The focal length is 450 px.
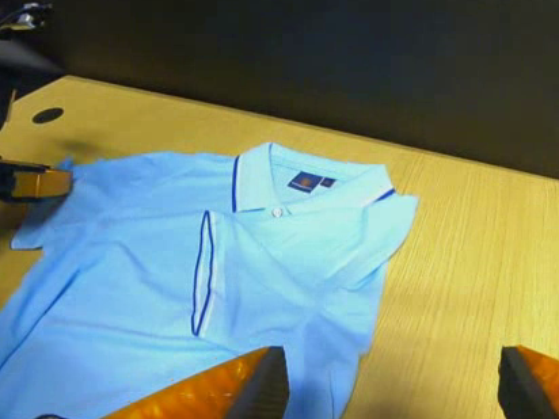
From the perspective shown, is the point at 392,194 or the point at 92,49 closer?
the point at 392,194

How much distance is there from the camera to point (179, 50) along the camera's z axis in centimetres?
52.0

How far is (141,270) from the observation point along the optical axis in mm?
345

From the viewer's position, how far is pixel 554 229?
343mm

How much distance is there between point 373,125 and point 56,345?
421 mm

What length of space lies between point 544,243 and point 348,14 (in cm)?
30.7

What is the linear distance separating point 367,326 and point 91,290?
215 millimetres

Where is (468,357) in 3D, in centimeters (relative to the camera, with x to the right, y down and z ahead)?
(11.8, 11.5, 25.4)

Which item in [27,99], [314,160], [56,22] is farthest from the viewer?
[27,99]

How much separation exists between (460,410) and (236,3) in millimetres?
459

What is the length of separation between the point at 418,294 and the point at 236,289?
0.134m

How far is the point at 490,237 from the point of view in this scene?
34.4cm

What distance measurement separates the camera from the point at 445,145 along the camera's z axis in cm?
47.1

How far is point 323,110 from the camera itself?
0.510m

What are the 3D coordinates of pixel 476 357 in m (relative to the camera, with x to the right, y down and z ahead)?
(0.124, 0.116, 0.253)

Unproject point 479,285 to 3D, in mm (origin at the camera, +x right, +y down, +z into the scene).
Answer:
(149, 70, 302)

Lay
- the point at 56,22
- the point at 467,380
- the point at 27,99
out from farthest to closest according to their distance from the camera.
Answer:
the point at 27,99 → the point at 56,22 → the point at 467,380

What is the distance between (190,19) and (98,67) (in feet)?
0.837

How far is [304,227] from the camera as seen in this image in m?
0.391

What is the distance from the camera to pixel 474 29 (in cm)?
32.8

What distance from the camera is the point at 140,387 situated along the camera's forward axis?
0.841 ft

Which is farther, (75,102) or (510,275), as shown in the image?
(75,102)

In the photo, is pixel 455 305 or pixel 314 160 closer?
pixel 455 305
